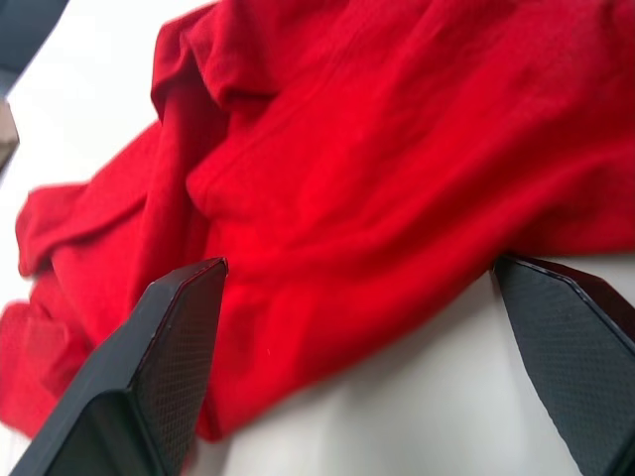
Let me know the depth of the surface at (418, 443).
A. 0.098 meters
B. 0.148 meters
A
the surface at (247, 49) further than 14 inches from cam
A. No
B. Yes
A
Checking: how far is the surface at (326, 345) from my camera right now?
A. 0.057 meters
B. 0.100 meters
B
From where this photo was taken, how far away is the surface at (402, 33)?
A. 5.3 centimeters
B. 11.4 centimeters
B
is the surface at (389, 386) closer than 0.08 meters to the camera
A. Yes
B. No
B
